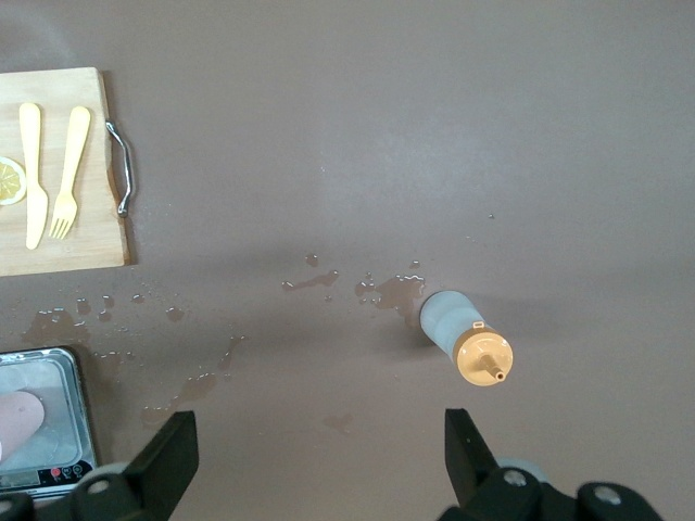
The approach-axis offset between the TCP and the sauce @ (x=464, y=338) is 23.2 centimetres.
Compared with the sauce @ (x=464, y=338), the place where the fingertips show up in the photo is lower.
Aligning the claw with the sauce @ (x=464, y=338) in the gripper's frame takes 12.2 centimetres to the right and 4.0 centimetres down.
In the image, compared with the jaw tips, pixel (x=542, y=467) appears lower.
